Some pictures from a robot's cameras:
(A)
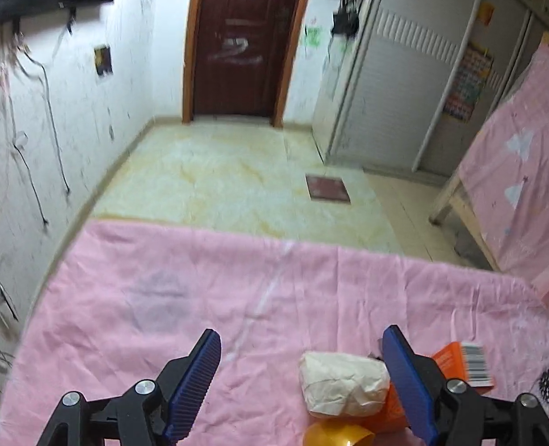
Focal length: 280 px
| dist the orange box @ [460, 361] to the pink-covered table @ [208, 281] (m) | 0.18 |
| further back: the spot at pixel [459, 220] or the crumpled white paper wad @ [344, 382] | spot at pixel [459, 220] |
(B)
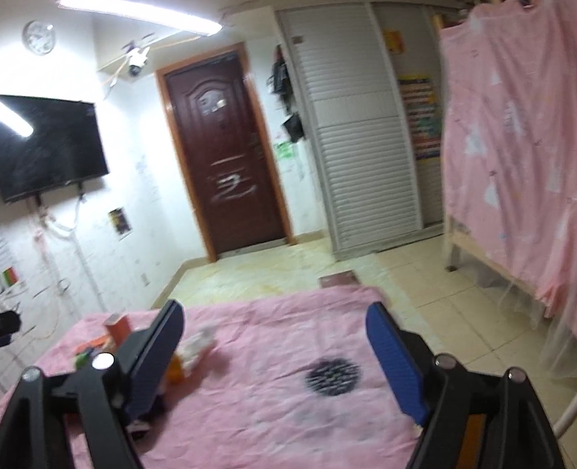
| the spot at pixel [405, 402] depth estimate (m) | 0.07 |
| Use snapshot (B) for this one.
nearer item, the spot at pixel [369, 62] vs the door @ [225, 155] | spot at pixel [369, 62] |
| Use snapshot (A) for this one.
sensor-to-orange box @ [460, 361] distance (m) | 0.09 |
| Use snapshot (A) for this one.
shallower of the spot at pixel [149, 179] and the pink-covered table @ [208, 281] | pink-covered table @ [208, 281] |
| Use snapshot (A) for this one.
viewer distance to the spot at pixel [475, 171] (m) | 1.29 |
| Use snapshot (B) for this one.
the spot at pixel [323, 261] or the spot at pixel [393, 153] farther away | spot at pixel [323, 261] |
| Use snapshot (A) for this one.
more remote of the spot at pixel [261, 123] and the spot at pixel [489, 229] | spot at pixel [261, 123] |
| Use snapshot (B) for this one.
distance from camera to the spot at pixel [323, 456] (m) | 0.16 |
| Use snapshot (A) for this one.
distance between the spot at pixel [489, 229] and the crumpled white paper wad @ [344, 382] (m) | 1.53 |
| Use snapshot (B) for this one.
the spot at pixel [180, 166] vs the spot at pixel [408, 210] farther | spot at pixel [180, 166] |
